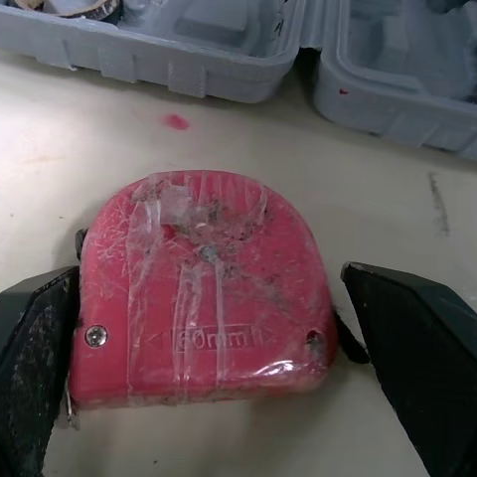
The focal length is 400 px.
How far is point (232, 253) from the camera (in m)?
0.091
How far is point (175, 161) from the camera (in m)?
0.126
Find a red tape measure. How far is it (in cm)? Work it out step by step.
Location: (202, 288)
Edges: (80, 294), (326, 275)
Size in the image = √((326 − 80)² + (294 − 275)²) = 247 px
True size ≈ 5.5 cm
Distance from the camera = focal length × true size ÷ size in the image = 400 × 5.5 ÷ 247 = 8.9 cm
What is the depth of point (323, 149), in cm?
13.4
